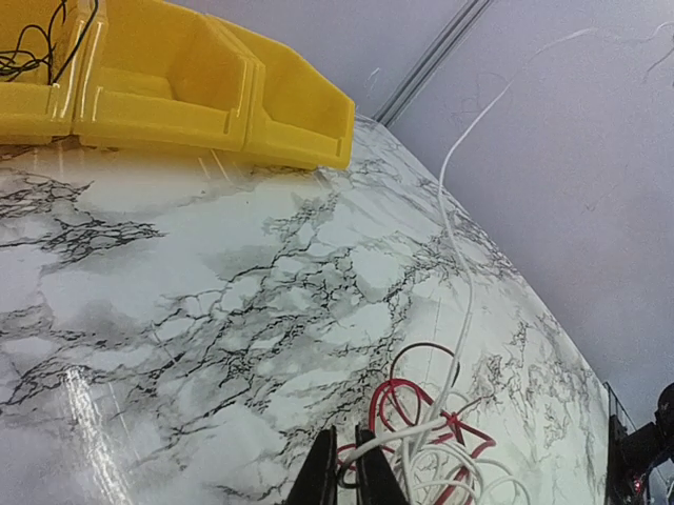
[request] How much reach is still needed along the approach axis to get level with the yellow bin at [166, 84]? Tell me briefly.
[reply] The yellow bin at [166, 84]: 10.9 in.
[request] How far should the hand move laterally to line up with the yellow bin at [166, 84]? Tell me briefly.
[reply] 7.0 in to the left, approximately.
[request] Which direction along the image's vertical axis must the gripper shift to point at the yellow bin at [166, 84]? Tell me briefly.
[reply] Nudge it up.
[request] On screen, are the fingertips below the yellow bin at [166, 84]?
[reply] Yes.
